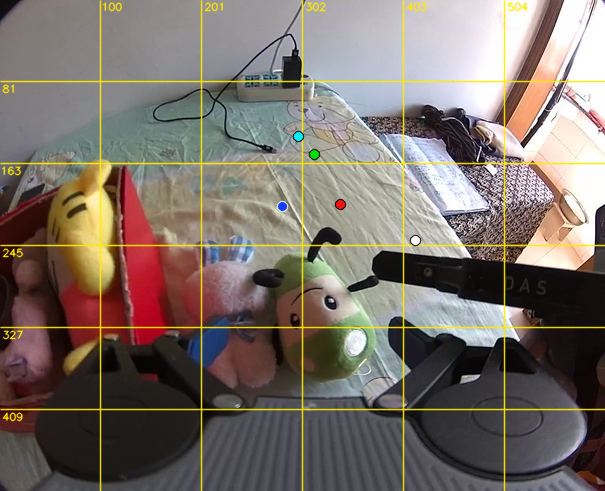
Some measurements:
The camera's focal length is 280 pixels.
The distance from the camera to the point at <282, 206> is 36.9 cm.
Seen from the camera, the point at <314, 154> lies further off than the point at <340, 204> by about 5.8 cm.
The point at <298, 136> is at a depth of 46.8 cm.
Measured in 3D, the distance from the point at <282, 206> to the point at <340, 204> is 8.1 cm.
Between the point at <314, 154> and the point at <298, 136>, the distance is 5.6 cm.
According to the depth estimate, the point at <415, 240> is 36.8 cm from the camera.
